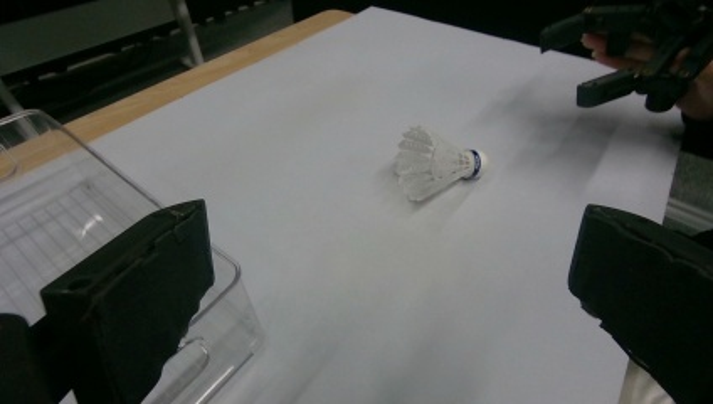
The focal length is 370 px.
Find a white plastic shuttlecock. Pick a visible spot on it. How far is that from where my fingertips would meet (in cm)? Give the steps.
Where the fingertips would meet: pixel (387, 226), depth ≈ 11.4 cm
White plastic shuttlecock: pixel (434, 164), depth ≈ 29.8 cm
Forward = object depth − fingertip depth = 29.8 − 11.4 = 18.4 cm
Right of the fingertips ≈ 5.4 cm
Down from the fingertips ≈ -3.9 cm
Total distance = √(forward² + right² + down²) = √(18.4² + 5.4² + (-3.9)²) = 19.6 cm
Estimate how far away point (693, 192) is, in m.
1.134
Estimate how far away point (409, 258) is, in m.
0.282
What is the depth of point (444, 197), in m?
0.327
